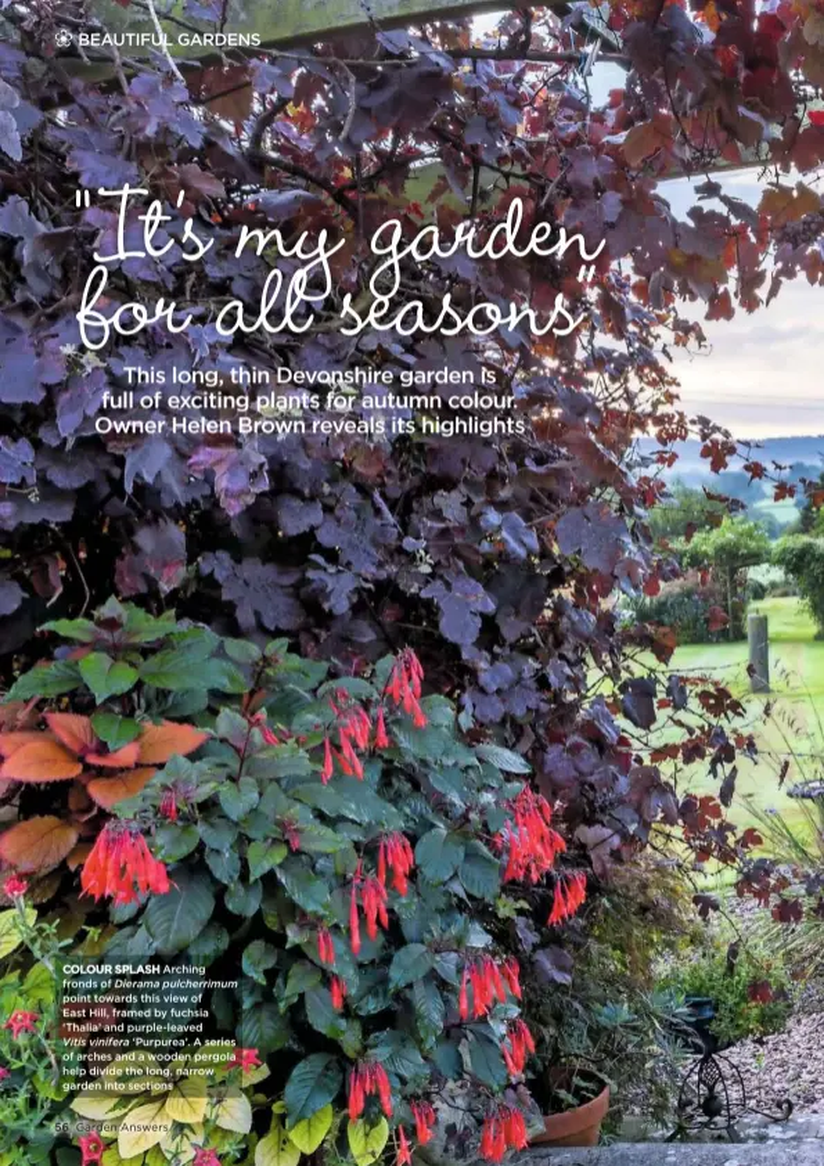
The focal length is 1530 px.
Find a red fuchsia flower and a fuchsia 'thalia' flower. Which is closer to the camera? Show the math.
Red fuchsia flower: pixel (529, 838), depth ≈ 150.6 cm
Fuchsia 'thalia' flower: pixel (122, 866), depth ≈ 135.0 cm
Compare the depths: 135.0 < 150.6
Closer: fuchsia 'thalia' flower
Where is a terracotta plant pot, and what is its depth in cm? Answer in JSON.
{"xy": [576, 1123], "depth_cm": 193.6}
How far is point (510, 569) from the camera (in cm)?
178.9
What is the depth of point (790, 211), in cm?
167.9
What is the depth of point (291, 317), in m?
1.697
